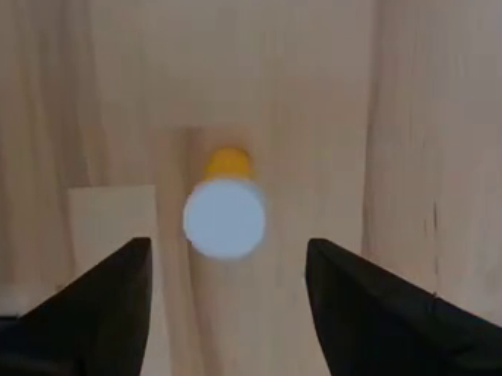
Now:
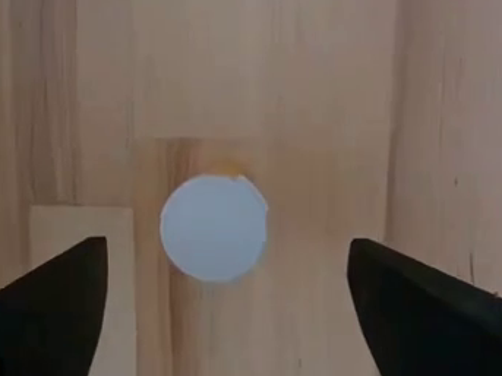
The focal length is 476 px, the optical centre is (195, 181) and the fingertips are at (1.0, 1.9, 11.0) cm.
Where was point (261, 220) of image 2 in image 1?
[259, 209]
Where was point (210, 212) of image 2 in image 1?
[221, 209]
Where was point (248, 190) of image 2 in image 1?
[250, 192]
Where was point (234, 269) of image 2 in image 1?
[243, 249]
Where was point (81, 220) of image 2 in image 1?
[111, 198]
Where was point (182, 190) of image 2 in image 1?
[197, 192]
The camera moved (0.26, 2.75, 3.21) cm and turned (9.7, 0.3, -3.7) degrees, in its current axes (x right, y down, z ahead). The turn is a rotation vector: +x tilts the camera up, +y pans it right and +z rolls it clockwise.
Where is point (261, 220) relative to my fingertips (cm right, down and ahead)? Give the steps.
Match in image 1: (259, 209)
Lens distortion: small
Without the rotation = (259, 209) rotated by (-9.7, -0.3, 3.7) degrees = (253, 296)
Disparity in y = 296 − 220 = 76 px
Pixels from centre = 296 − 181 = 115 px
Depth = (focal length × move down − pixels from centre × move ahead) ÷ disparity = (476 × 2.75 − 115 × 3.21) ÷ 76 = (1309 − 369.15) ÷ 76 = 939.85 ÷ 76 = 12.4 cm
Right of the camera = (x − centre x) × depth ÷ focal length = (261 − 195) × 12.4 ÷ 476 = 1.7 cm
Down from the camera = (y − centre y) × depth ÷ focal length = (220 − 181) × 12.4 ÷ 476 = 1.0 cm
From the fingertips = (right, down, depth) − fingertips = (1.7, 1.0, 12.4) − (1.0, 1.9, 11.0) = (0.7, -0.9, 1.4) cm
Between the fingers? no
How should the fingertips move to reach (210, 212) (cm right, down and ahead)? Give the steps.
Match in image 1: (221, 209)
Lens distortion: small
Without the rotation = (221, 209) rotated by (-9.7, -0.3, 3.7) degrees = (215, 293)
Disparity in y = 293 − 212 = 81 px
Pixels from centre = 293 − 181 = 112 px
Depth = (focal length × move down − pixels from centre × move ahead) ÷ disparity = (476 × 2.75 − 112 × 3.21) ÷ 81 = (1309 − 359.52) ÷ 81 = 949.48 ÷ 81 = 11.7 cm
Right of the camera = (x − centre x) × depth ÷ focal length = (210 − 195) × 11.7 ÷ 476 = 0.4 cm
Down from the camera = (y − centre y) × depth ÷ focal length = (212 − 181) × 11.7 ÷ 476 = 0.8 cm
From the fingertips = (right, down, depth) − fingertips = (0.4, 0.8, 11.7) − (1.0, 1.9, 11.0) = (-0.6, -1.1, 0.7) cm
Between the fingers? maybe
